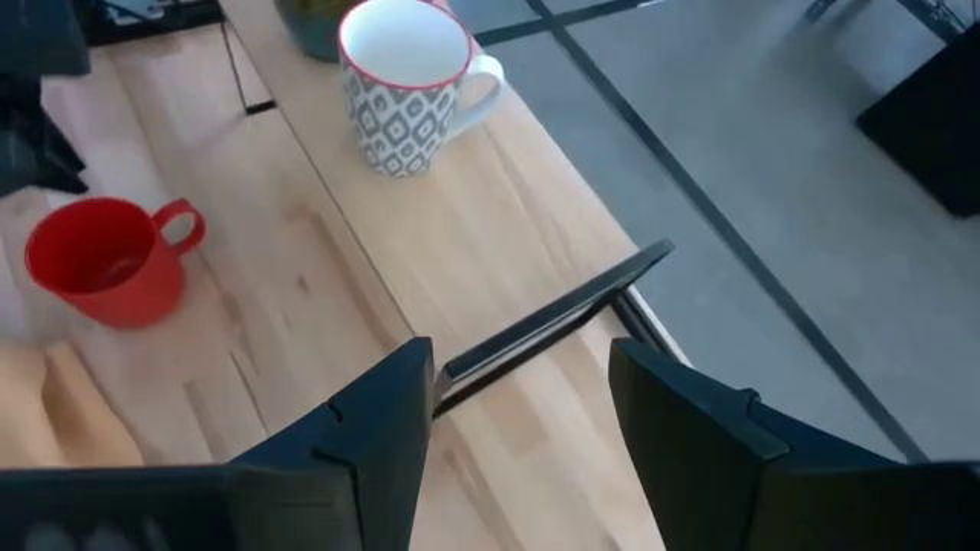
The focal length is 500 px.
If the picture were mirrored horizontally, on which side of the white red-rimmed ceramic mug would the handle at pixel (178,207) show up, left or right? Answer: Right
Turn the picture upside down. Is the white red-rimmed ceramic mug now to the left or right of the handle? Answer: Left
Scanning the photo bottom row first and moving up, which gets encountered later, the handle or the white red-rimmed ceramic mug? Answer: The white red-rimmed ceramic mug
